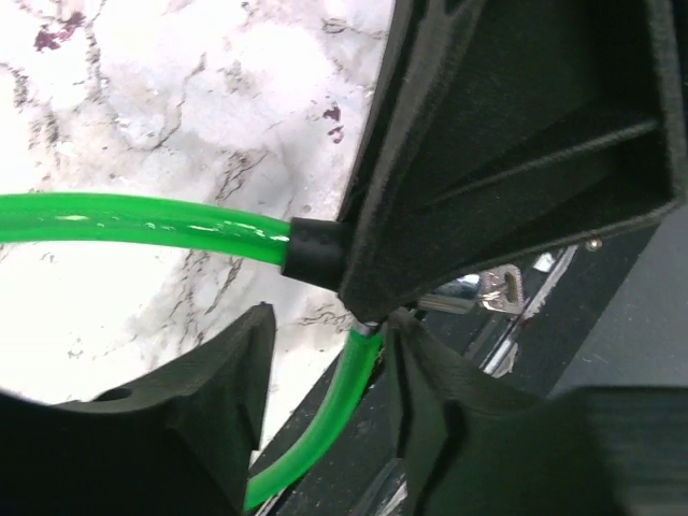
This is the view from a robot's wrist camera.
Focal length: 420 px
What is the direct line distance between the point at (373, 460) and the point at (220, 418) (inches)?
8 inches.
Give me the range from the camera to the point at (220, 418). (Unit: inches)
4 inches.
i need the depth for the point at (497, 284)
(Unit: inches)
5 inches.
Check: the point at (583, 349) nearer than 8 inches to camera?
No.
